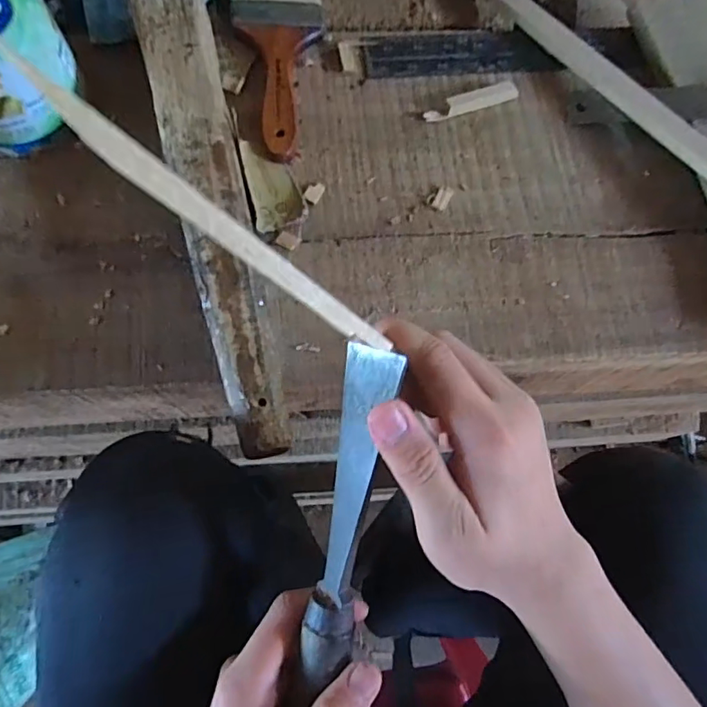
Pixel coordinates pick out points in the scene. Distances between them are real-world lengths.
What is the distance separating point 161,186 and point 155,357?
22.1cm

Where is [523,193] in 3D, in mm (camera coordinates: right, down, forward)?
(133, -119, 408)

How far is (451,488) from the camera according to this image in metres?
0.204

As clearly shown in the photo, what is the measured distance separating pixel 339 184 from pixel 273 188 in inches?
1.94

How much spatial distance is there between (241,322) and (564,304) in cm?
22.9

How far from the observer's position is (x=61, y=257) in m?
0.384

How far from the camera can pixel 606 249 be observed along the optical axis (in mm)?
392

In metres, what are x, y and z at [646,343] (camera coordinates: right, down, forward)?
(0.212, -0.005, 0.365)

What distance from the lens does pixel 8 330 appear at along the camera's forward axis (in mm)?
365

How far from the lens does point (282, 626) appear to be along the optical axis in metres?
0.240

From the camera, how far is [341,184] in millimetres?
410

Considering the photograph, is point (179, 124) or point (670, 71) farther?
point (670, 71)

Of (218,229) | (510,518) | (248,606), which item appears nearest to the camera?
(218,229)

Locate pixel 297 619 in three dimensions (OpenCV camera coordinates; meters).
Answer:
(-0.027, 0.131, 0.242)

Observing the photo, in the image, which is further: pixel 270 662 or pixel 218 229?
pixel 270 662

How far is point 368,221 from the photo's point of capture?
39.7 centimetres

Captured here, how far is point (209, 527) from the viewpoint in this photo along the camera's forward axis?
265mm

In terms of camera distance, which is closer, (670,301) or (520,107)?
(670,301)

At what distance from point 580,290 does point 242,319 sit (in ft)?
0.797

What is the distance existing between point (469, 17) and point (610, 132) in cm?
17.0

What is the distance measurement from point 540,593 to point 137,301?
315 mm

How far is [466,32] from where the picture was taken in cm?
46.9

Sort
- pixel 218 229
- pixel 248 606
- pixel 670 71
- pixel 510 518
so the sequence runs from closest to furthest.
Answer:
pixel 218 229, pixel 510 518, pixel 248 606, pixel 670 71
